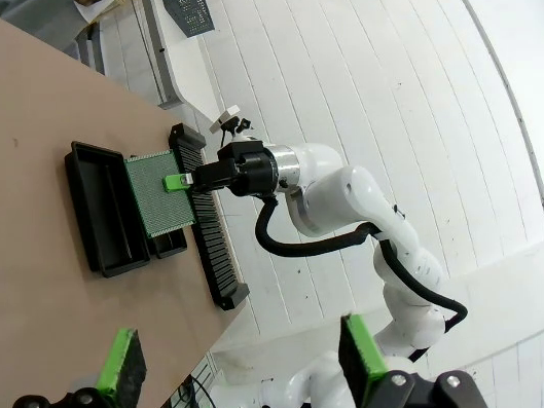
Query: How far back from the lens is the point at x=290, y=161? I need it in cm.
Result: 63.5
Query: If you measured straight from the trays at pixel x=89, y=220 to the held BCB at pixel x=155, y=193 with a ruler, what would you get? I need it in cm.
Result: 10.3
Query: Verify: the point at x=253, y=343 has smaller depth from the camera than the point at x=88, y=135. Return a boolean.
Result: False
Query: Please verify whether the lens is less than 60 centimeters from the trays at pixel x=89, y=220. Return a boolean.
Result: True
Query: Compare the depth of the held BCB at pixel x=155, y=193 and the point at x=286, y=91. Which is farther?
Result: point at x=286, y=91
Query: Give me the direct distance from the point at x=499, y=174 to the point at x=290, y=161. I need it in cm.
Result: 181.0
Query: What's the additional depth of the point at x=85, y=116 compared with the point at x=75, y=198? I need it in cm.
Result: 8.7
Query: Tell me how far into the scene the point at x=499, y=174 sits, measured from the camera. I need it in cm.
Result: 189.3
